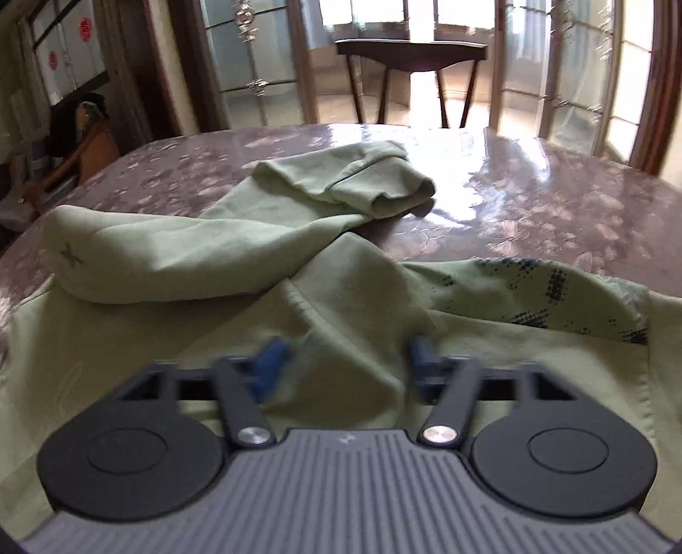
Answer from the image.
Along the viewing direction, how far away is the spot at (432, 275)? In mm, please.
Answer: Approximately 198 millimetres.
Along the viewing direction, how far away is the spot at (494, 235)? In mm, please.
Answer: Approximately 278 millimetres.
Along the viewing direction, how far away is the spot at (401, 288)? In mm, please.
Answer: Approximately 178 millimetres.
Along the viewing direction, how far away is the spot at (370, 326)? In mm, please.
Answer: Approximately 172 millimetres.
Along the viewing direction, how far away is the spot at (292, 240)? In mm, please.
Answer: Approximately 203 millimetres.
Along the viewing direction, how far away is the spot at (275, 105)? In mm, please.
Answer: Approximately 2172 millimetres.
